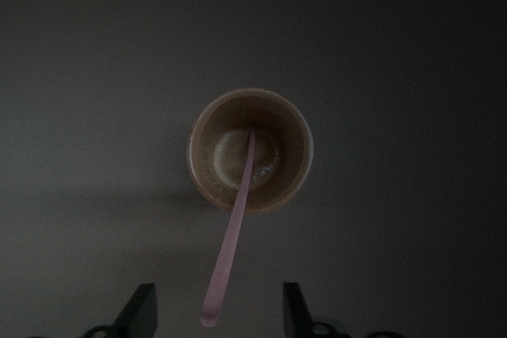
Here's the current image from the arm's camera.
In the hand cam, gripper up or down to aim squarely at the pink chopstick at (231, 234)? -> Up
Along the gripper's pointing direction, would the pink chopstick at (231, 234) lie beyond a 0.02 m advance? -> Yes
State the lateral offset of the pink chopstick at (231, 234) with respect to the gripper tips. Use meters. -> 0.006 m right
